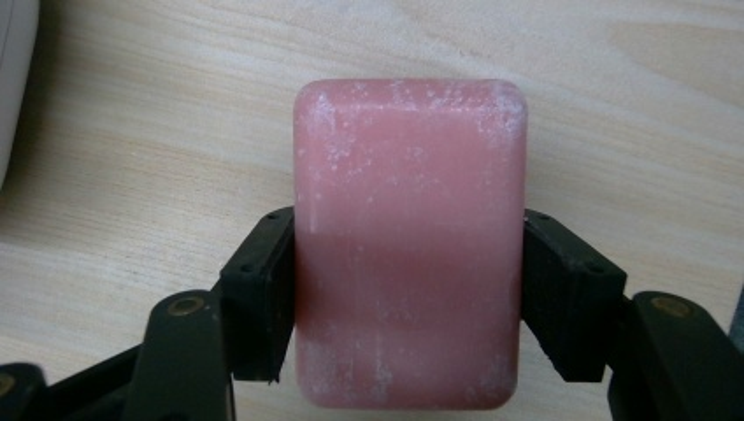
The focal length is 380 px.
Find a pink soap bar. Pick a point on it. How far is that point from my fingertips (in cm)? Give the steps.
Where the fingertips would meet: pixel (401, 239), depth ≈ 11.2 cm
Pink soap bar: pixel (409, 144), depth ≈ 7.4 cm
Forward = object depth - fingertip depth = 7.4 - 11.2 = -3.8 cm
Right of the fingertips ≈ -0.1 cm
Down from the fingertips ≈ -2.1 cm
Straight-line distance = √(forward² + right² + down²) = √((-3.8)² + (-0.1)² + (-2.1)²) = 4.3 cm
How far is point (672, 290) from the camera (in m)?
0.120
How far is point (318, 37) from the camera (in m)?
0.126
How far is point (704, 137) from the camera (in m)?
0.116
